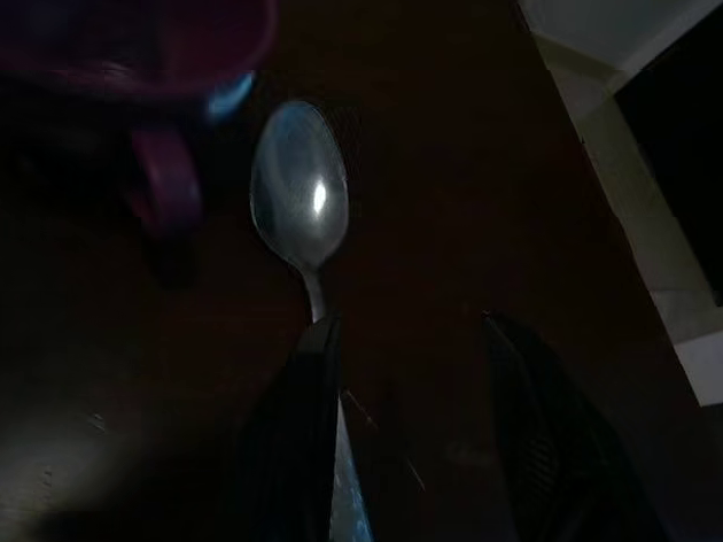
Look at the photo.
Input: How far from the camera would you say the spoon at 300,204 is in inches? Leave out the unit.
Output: 7.0
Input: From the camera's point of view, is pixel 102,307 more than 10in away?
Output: nope
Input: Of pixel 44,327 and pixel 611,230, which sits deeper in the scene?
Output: pixel 611,230
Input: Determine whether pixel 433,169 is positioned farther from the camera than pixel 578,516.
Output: yep
